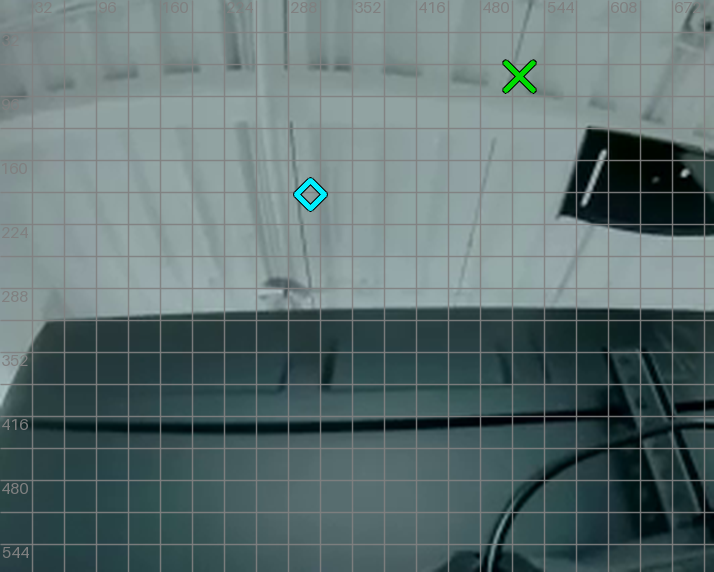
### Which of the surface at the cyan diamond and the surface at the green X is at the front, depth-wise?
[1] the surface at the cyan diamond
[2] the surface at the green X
[2] the surface at the green X

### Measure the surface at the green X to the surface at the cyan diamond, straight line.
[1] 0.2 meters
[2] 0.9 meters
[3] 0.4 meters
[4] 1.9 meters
[2] 0.9 meters

